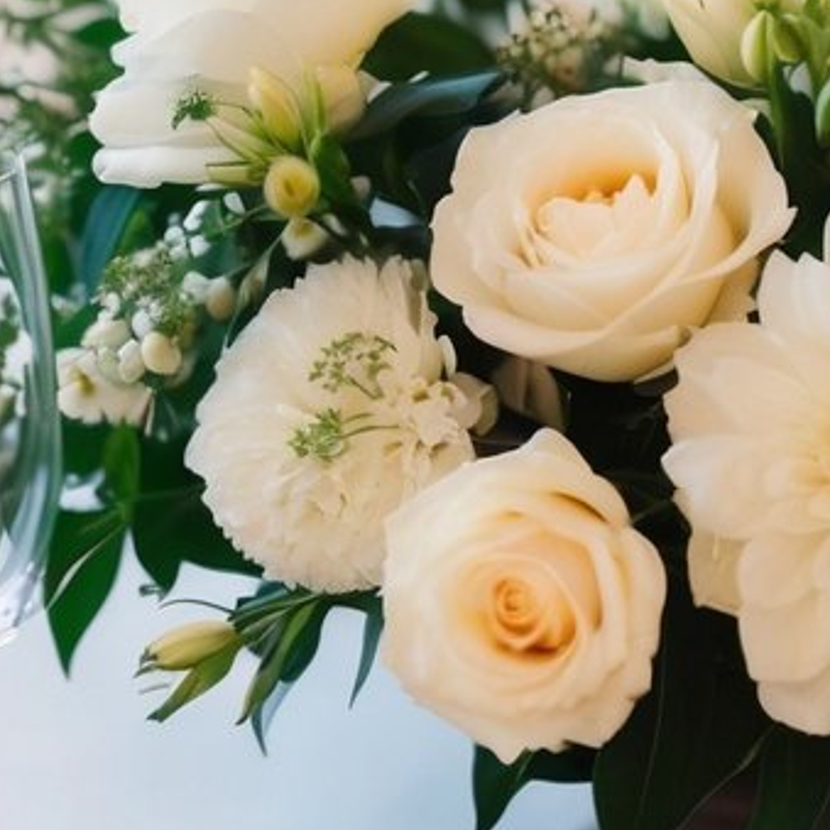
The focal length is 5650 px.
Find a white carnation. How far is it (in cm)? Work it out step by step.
Pixel: (331, 424)
Endpoints: (265, 576), (402, 263)
Apparent span = √((402 − 265)² + (576 − 263)²) = 342 px
True span ≈ 7.0 cm
Distance from the camera = focal length × true span ÷ apparent span = 5650 × 7.0 ÷ 342 = 115.6 cm
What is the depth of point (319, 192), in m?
1.179
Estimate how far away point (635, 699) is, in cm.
113.7
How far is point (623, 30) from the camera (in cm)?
123.8
